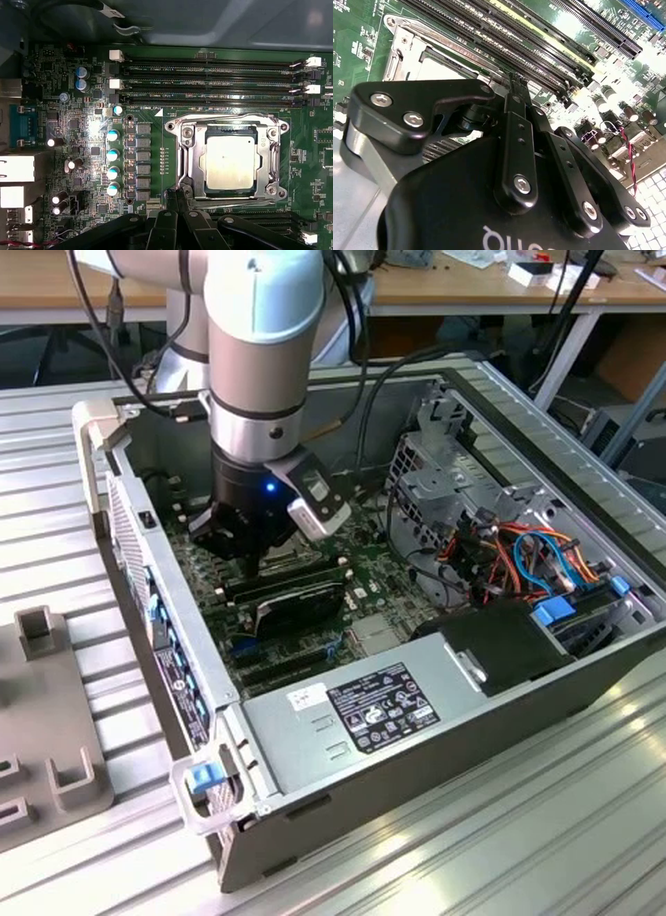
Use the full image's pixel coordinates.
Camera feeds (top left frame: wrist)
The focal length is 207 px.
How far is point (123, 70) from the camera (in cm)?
15.0
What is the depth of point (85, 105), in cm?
16.2
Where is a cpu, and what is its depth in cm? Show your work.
Pixel: (230, 163)
Edges: (230, 135), (230, 189)
Size in the image = 189 − 135 = 54 px
Physical size ≈ 4.3 cm
Distance from the camera = focal length × physical size / size in the image = 207 × 4.3 / 54 = 16.5 cm
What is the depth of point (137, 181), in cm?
16.0
